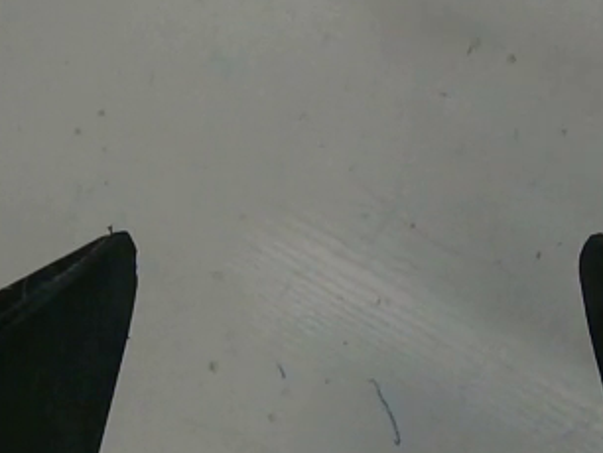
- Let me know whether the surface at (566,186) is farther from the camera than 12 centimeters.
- yes
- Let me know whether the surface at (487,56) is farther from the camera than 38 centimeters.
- no
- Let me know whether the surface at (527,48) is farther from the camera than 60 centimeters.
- no
